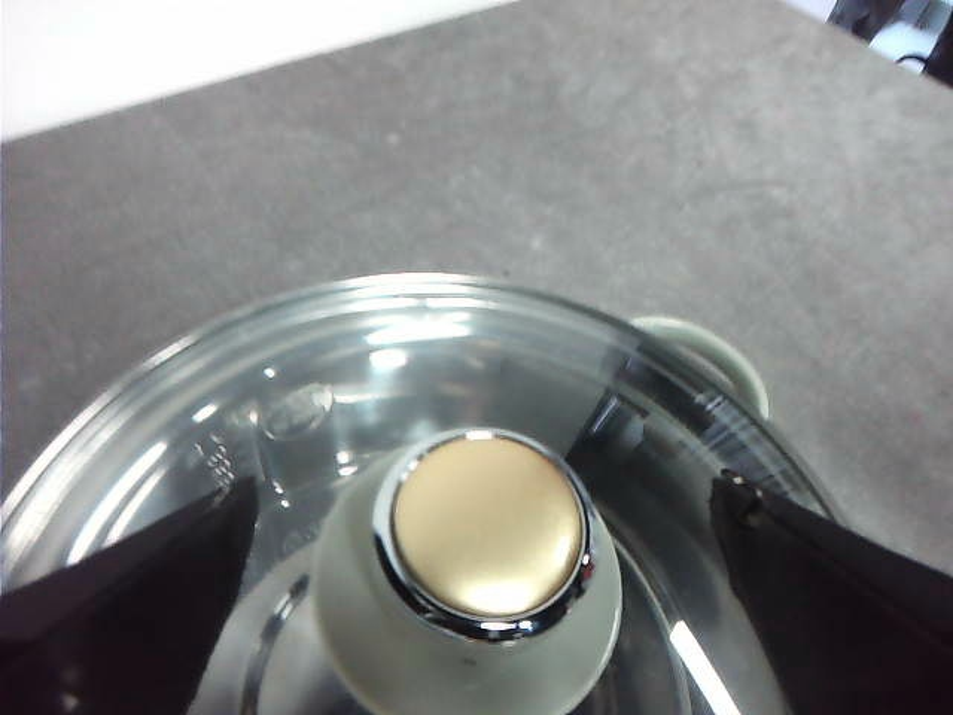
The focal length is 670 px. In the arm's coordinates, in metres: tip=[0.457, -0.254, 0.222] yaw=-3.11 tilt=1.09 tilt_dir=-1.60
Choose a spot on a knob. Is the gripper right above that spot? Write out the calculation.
Knob: pixel (484, 544)
Going straight down, the gripper lands at: (479, 529)
Error right in the picture ≈ 0.001 m
Error up in the picture ≈ -0.003 m
Picture right, in the arm's axes = (cos(yaw), sin(yaw)) = (cos(-3.11), sin(-3.11)) = (-1.000, -0.032)
Picture up, in the arm's axes = (-sin(yaw), cos(yaw)) = (0.032, -1.000)
Move = error right · picture right + error up · picture up = 0.001 · (-1.000, -0.032) + (-0.003) · (0.032, -1.000) = (-0.001, 0.003) m
Target = tip + move = (0.457, -0.254) + (-0.001, 0.003) = (0.456, -0.251) m
Distance to move = √((-0.001)² + 0.003²) = 0.003 m
Lined up (within 0.02 m)? 0.003 < 0.02, so yes
